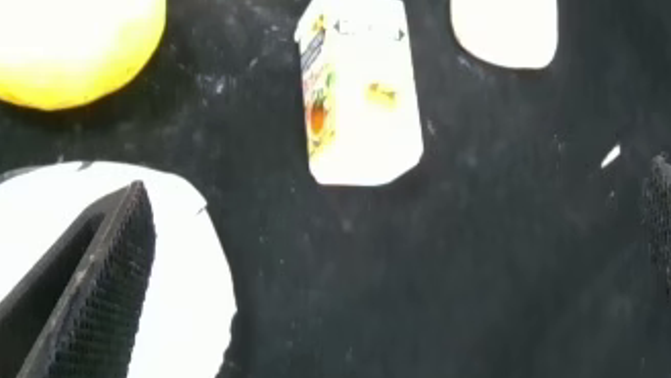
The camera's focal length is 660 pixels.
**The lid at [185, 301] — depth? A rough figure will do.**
259 millimetres

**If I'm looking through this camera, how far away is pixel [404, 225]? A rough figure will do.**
322 millimetres

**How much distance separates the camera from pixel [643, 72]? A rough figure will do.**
421 millimetres

